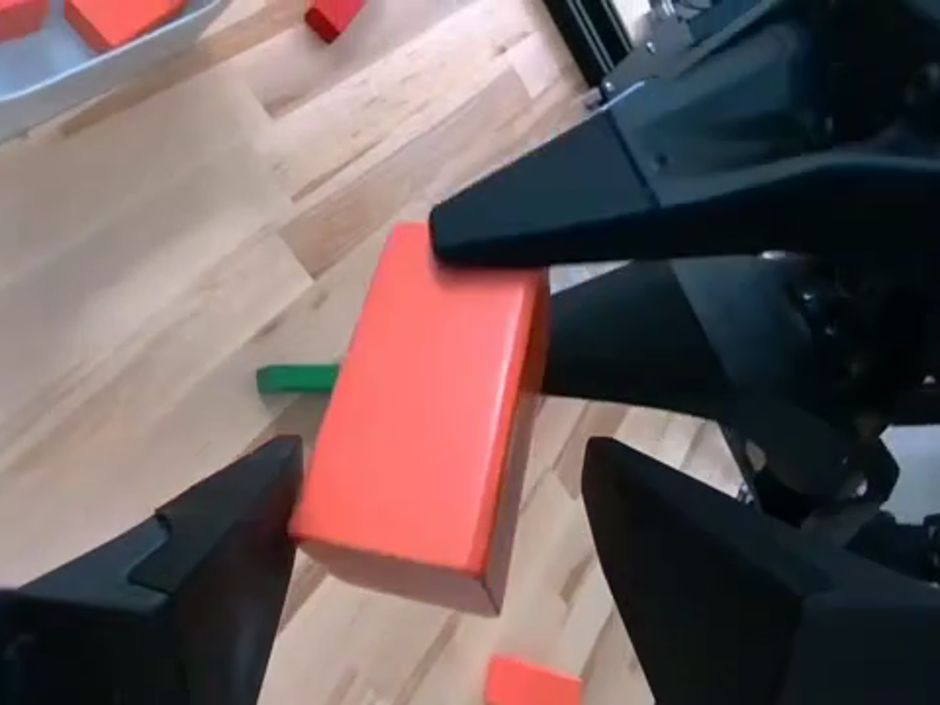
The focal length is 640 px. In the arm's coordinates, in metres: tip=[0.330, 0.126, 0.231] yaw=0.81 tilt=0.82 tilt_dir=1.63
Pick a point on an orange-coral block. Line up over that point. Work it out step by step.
Orange-coral block: pixel (414, 431)
Where the gripper would land: (456, 468)
Offset right in the picture ~ -0.013 m
Offset up in the picture ~ 0.005 m
Picture right, in the arm's axes = (cos(yaw), sin(yaw)) = (cos(0.81), sin(0.81)) = (0.689, 0.724)
Picture up, in the arm's axes = (-sin(yaw), cos(yaw)) = (-0.724, 0.689)
Move = offset right * picture right + offset up * picture up = -0.013 * (0.689, 0.724) + 0.005 * (-0.724, 0.689) = (-0.013, -0.006) m
New position = tip + move = (0.330, 0.126) + (-0.013, -0.006) = (0.317, 0.120) m
Length of the move = sqrt((-0.013)**2 + (-0.006)**2) = 0.014 m
Already lined up (within 0.02 m)? 0.014 < 0.02, so yes
